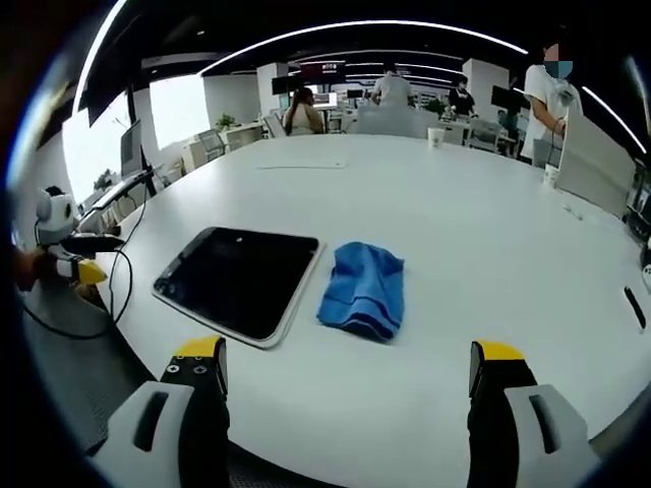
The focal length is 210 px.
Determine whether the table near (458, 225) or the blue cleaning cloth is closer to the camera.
The blue cleaning cloth sits closer.
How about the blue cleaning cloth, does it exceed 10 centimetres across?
no
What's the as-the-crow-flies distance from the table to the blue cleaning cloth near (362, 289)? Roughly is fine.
It comes to 22 centimetres.
